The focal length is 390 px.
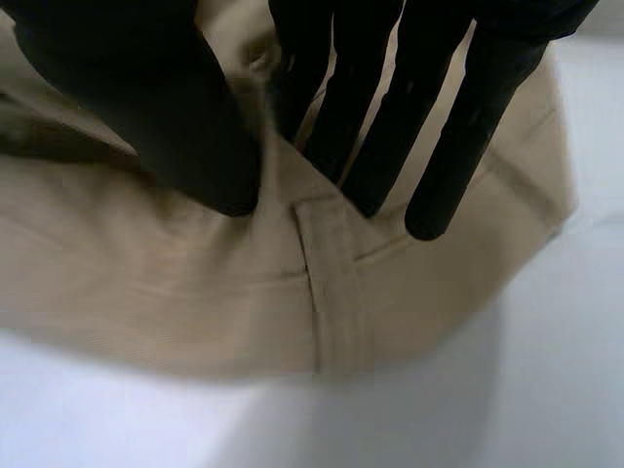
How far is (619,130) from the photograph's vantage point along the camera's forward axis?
273 mm

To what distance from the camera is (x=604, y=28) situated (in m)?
0.52
